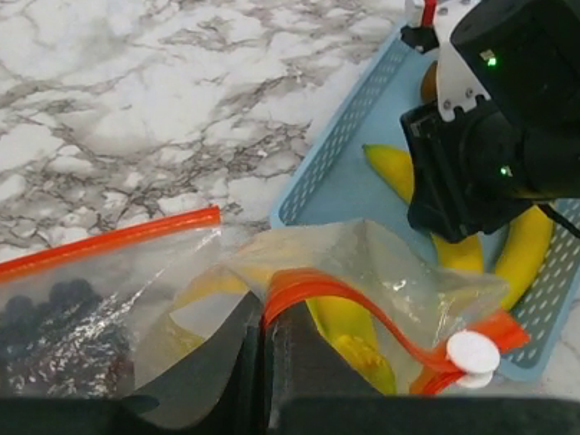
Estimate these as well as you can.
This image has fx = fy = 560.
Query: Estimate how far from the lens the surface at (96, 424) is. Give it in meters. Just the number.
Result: 0.032
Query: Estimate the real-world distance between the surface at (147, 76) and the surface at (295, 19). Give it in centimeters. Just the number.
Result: 15.7
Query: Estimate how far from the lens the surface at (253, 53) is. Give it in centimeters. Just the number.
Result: 53.6
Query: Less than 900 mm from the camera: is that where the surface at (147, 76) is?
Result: yep
